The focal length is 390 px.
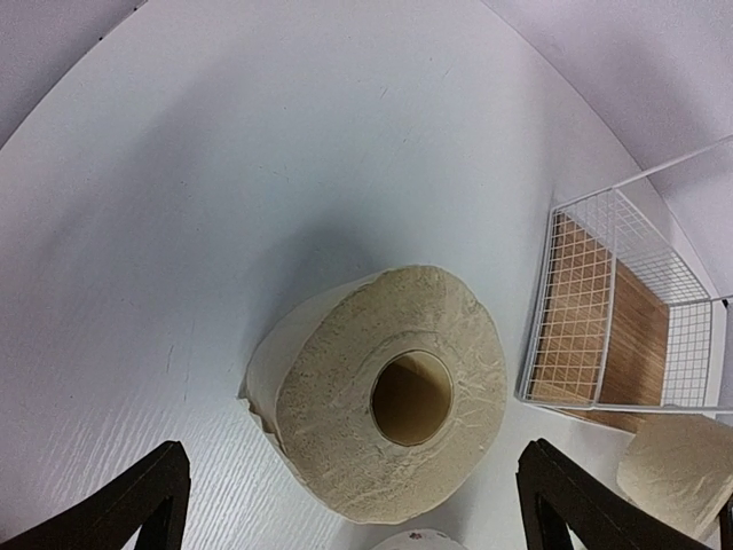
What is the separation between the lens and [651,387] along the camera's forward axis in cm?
39.3

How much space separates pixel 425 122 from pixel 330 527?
13.07 inches

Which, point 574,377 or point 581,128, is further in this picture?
point 581,128

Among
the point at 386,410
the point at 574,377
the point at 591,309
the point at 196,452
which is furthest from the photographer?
the point at 591,309

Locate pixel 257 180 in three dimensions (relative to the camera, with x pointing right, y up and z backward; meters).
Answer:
(-0.067, 0.060, -0.256)

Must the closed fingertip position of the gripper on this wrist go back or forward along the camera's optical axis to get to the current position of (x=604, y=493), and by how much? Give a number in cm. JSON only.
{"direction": "back", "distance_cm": 3.2}

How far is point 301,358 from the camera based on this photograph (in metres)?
0.141

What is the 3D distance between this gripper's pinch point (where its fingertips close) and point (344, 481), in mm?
55

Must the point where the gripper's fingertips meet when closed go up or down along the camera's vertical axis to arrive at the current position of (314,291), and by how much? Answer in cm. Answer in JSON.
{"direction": "up", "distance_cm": 3.7}

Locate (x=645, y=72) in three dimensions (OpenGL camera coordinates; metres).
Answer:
(0.398, 0.268, -0.386)

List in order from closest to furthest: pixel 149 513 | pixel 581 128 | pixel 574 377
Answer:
pixel 149 513
pixel 574 377
pixel 581 128

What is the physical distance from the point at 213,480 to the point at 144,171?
0.205m

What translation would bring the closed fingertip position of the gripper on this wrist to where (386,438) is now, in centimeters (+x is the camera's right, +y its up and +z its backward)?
(1.3, -1.6, -5.5)

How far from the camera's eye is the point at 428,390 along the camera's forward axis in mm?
174

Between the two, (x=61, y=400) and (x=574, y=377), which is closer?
(x=61, y=400)

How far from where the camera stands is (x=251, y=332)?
0.780 feet

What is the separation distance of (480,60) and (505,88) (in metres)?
0.042

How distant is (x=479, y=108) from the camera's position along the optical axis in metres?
0.355

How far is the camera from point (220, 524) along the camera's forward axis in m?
0.205

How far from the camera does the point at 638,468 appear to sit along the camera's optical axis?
0.829ft

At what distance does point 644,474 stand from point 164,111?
0.484 m

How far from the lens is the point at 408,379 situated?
7.23 inches

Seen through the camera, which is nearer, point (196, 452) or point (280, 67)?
point (196, 452)

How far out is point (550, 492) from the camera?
0.074m

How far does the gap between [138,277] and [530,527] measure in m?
0.234

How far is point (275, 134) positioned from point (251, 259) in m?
0.094

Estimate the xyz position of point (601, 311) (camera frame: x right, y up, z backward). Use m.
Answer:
(0.266, -0.046, -0.363)
